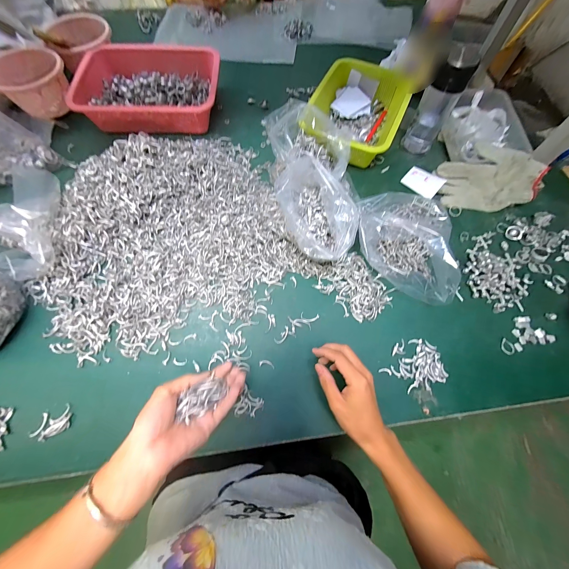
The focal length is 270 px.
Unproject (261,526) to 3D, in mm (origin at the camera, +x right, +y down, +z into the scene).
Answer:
(-19, 197, 219)

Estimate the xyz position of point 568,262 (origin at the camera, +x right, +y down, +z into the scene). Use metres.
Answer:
(0.531, -0.042, 0.499)

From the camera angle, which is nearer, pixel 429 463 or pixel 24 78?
pixel 24 78

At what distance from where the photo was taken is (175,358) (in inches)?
16.68

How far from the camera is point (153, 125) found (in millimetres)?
589

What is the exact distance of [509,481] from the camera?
3.095ft

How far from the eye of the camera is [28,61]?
56.2 cm

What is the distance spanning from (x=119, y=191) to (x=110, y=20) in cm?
74.1

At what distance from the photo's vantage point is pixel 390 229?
0.489 m

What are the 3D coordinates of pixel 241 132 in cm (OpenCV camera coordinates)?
(-10.2, -35.5, 62.5)

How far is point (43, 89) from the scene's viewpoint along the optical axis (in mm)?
557

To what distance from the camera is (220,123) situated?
640mm

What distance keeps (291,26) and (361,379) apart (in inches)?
38.19

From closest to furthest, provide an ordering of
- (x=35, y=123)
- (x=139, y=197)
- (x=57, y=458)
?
(x=57, y=458), (x=139, y=197), (x=35, y=123)

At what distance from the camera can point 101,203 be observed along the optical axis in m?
0.493

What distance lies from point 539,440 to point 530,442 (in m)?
0.040

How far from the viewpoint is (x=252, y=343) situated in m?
0.433

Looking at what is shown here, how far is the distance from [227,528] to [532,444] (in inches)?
52.75

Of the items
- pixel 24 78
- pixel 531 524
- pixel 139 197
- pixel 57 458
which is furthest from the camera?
pixel 531 524

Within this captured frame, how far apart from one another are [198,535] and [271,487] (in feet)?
0.588

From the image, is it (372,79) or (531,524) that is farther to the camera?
(531,524)

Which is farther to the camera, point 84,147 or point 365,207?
point 84,147

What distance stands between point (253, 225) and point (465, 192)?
448mm
